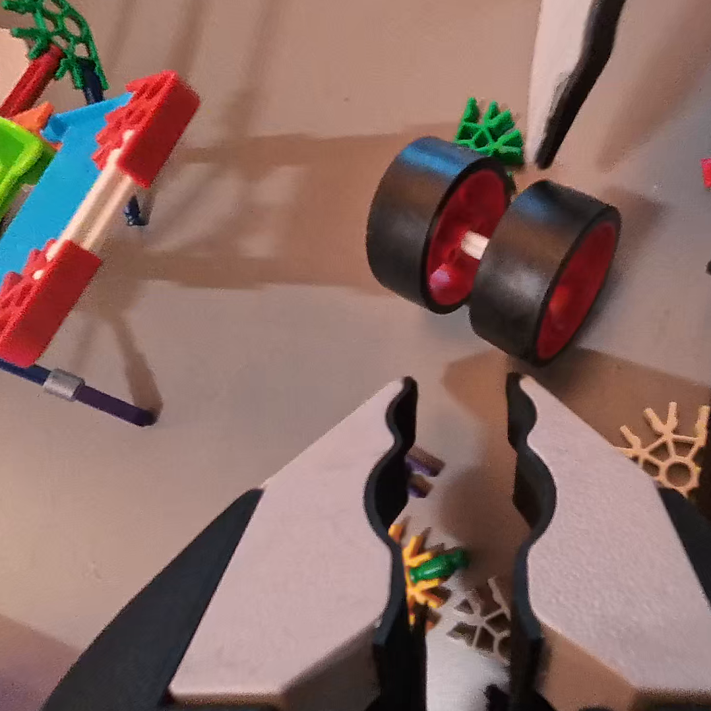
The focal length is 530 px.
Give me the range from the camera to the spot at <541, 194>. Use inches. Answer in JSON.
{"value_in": 5.0}
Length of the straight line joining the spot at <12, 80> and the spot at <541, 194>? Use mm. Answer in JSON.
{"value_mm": 286}
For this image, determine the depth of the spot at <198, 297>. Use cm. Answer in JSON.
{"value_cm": 22.5}
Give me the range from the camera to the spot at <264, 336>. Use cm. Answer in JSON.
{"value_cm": 20.5}
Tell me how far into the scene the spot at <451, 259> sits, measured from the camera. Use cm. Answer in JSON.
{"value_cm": 14.6}
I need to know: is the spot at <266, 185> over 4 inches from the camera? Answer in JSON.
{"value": true}
